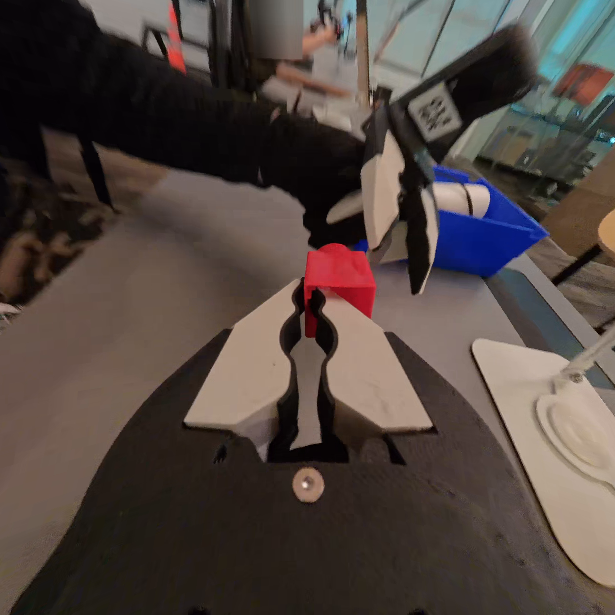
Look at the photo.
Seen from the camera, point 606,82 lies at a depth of 346.4 cm.
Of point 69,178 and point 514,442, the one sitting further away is point 69,178.
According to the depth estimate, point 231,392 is 7.2 cm from the camera.
